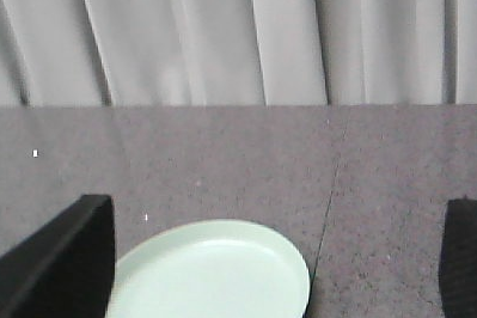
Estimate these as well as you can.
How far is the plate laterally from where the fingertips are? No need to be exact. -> 59 mm to the left
